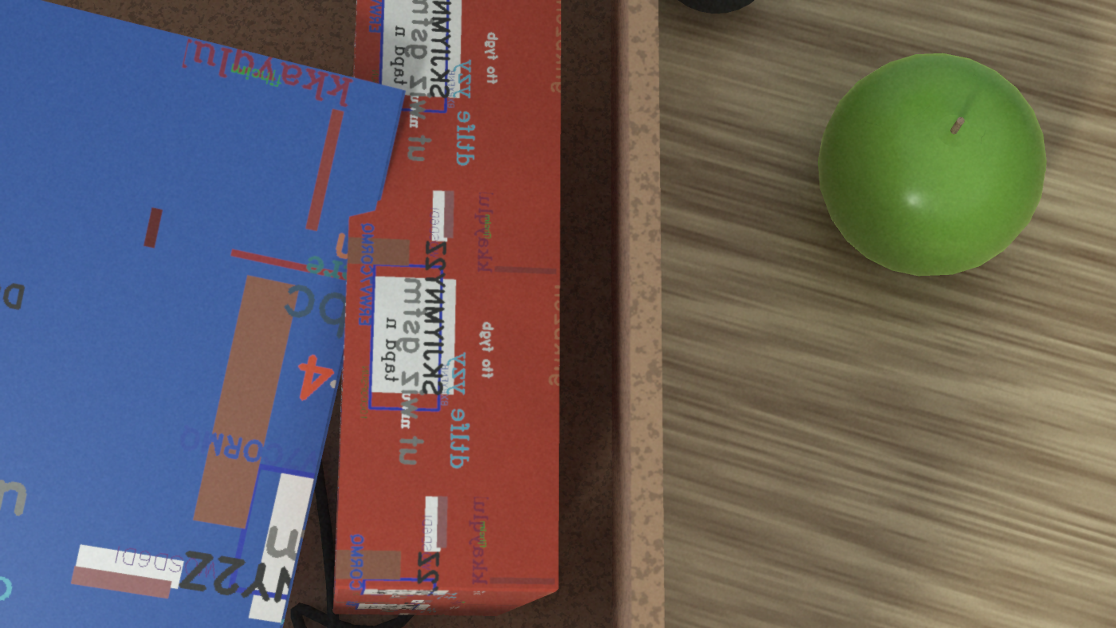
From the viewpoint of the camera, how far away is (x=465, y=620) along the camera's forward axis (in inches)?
22.99

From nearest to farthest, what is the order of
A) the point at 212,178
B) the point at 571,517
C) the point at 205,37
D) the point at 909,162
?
the point at 212,178 → the point at 909,162 → the point at 571,517 → the point at 205,37

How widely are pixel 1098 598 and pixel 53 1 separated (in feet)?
1.539

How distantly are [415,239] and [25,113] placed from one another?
110 mm

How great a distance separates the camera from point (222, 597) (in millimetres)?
458

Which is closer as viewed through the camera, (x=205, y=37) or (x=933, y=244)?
(x=933, y=244)

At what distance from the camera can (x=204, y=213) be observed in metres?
0.441

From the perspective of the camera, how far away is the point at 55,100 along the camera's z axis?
0.427 meters

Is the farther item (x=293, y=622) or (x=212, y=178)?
(x=293, y=622)

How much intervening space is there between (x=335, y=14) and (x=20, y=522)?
273 mm

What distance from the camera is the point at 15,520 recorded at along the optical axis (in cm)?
44.1

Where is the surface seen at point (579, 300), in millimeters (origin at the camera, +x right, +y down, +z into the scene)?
(8, -5, 611)

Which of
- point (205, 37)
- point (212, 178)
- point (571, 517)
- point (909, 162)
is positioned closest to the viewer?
point (212, 178)

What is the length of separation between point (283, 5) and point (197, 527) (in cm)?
26.4

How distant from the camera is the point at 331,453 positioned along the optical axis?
0.599 metres

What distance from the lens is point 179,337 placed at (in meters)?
0.444

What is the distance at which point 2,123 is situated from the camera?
425 millimetres

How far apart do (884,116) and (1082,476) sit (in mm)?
159

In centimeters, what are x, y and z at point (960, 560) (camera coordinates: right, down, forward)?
(15.0, 9.2, 59.0)

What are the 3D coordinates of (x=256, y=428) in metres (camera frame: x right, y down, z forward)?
(-0.086, 0.033, 0.453)

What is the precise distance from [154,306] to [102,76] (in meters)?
0.064

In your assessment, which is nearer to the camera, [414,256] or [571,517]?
[414,256]

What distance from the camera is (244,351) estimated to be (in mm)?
449
